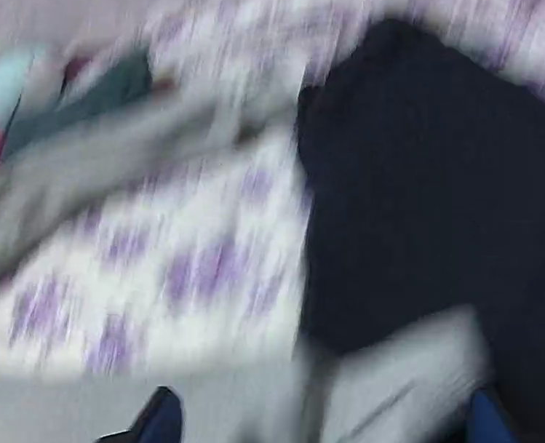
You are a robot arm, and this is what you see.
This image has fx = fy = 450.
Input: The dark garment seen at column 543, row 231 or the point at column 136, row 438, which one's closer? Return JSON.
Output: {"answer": "point at column 136, row 438"}
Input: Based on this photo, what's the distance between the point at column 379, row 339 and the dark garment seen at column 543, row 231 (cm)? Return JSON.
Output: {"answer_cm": 10.7}
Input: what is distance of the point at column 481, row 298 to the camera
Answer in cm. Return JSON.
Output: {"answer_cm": 20.1}
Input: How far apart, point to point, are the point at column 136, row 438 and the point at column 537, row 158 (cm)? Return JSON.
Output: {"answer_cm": 27.1}
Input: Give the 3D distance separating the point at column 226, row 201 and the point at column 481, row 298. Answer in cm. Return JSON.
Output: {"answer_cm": 22.1}
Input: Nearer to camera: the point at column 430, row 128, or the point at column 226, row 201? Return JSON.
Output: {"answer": "point at column 430, row 128"}
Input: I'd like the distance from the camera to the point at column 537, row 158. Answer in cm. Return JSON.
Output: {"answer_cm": 24.9}
